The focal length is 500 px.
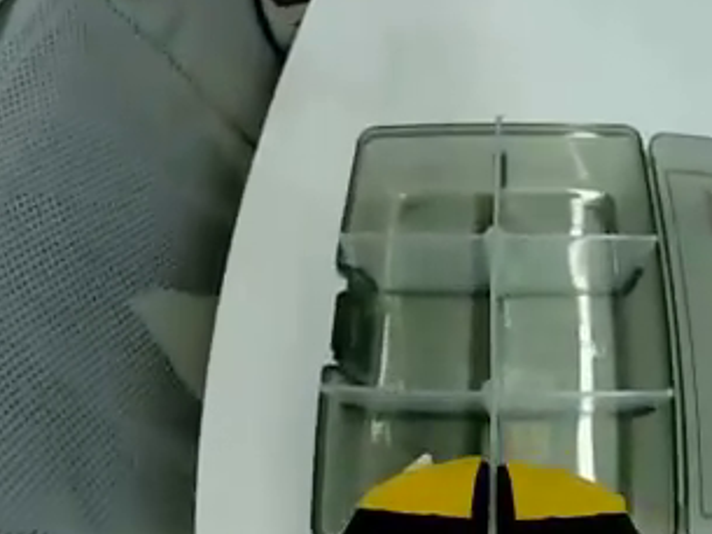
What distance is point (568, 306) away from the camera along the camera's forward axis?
0.190 metres

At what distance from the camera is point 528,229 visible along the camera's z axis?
0.681 feet

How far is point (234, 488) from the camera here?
0.204 metres

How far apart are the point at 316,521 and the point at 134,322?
0.151 m

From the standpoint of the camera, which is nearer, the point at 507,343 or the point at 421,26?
the point at 507,343

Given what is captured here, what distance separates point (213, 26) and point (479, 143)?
0.194 metres

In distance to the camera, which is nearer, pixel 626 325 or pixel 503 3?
pixel 626 325

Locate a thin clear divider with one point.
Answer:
(496, 283)

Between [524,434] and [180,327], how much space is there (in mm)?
183

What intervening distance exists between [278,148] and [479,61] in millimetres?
124

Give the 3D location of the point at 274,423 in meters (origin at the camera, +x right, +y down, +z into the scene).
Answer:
(-0.039, 0.068, 0.210)

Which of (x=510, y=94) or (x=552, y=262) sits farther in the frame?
(x=510, y=94)

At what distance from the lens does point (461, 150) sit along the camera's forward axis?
198mm

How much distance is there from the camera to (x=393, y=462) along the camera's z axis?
0.616 feet

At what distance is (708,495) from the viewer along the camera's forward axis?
4.76 inches

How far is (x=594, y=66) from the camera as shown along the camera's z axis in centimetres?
23.6

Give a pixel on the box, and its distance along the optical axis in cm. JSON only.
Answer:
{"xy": [356, 283], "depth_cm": 18.3}

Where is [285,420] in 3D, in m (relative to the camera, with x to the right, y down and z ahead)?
(-0.033, 0.067, 0.209)

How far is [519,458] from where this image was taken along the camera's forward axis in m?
0.173

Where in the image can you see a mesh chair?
(24, 322)
